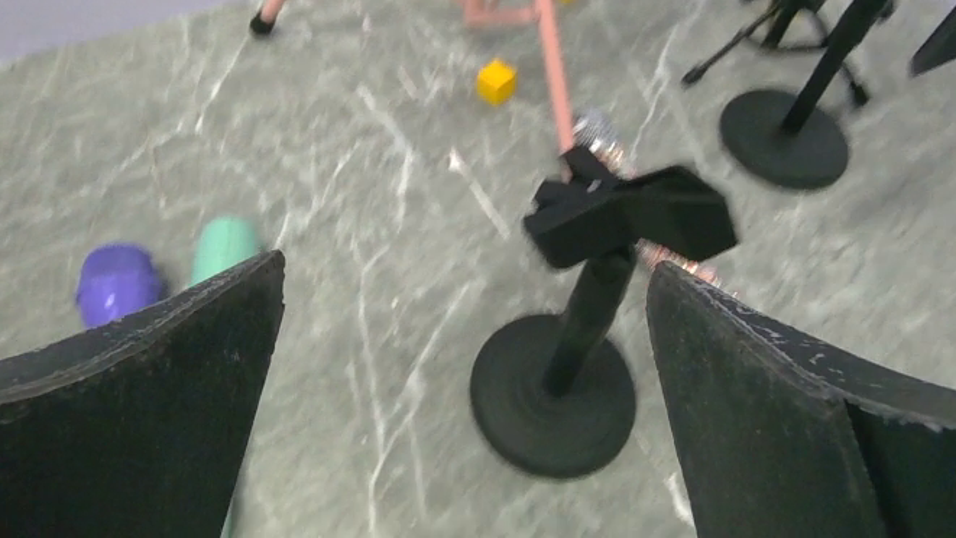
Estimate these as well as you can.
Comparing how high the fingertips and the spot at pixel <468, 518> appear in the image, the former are higher.
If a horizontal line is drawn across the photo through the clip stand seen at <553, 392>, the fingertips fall above it.
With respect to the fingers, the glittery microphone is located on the right.
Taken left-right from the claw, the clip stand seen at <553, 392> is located 4.5 cm right.
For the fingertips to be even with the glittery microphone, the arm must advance 27.9 cm.
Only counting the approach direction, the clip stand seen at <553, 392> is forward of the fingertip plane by 7.3 cm.
